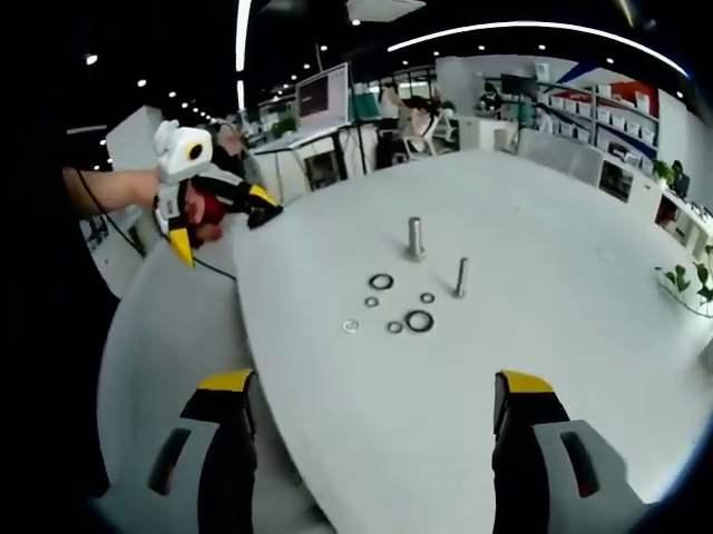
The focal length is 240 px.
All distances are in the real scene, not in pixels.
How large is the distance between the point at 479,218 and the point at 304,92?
3.014ft

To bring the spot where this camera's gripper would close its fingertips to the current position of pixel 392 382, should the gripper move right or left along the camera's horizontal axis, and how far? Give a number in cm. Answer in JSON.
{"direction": "right", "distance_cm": 2.4}

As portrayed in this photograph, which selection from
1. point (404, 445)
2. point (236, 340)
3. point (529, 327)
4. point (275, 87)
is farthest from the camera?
point (275, 87)

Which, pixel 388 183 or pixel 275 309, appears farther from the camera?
pixel 388 183

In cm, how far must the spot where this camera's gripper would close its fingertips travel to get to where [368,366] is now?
12.0

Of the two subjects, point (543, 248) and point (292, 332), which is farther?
point (543, 248)

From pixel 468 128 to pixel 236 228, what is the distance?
3.427 m

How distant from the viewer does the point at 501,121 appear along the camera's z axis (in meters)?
2.665

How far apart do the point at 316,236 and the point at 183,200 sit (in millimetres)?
278

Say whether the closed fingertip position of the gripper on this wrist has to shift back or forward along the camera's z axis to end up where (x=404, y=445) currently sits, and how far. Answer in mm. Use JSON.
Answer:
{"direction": "forward", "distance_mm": 42}

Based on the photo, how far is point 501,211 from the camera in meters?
0.456

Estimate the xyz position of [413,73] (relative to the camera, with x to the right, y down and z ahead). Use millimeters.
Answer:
(834, -3387, 2922)

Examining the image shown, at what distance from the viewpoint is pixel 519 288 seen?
285 millimetres

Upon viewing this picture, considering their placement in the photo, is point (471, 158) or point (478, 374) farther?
point (471, 158)

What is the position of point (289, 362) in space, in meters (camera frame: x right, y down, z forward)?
(-0.089, 0.106, 0.254)

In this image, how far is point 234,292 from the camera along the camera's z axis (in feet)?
1.214

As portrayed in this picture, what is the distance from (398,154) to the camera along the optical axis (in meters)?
2.161

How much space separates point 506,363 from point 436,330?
92 millimetres

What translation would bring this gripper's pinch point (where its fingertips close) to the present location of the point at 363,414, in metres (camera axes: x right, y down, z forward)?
(-0.005, 0.075, 0.072)

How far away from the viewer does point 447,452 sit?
0.154 m

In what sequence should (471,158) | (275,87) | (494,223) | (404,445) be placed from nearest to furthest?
(404,445) < (494,223) < (471,158) < (275,87)

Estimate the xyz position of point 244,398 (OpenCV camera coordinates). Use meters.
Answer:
(-0.048, 0.051, 0.076)

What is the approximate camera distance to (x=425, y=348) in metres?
0.245

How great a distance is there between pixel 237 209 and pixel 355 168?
1923mm

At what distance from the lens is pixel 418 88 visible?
3.072 meters

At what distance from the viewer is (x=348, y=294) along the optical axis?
12.94 inches

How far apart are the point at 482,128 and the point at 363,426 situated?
366.5 cm
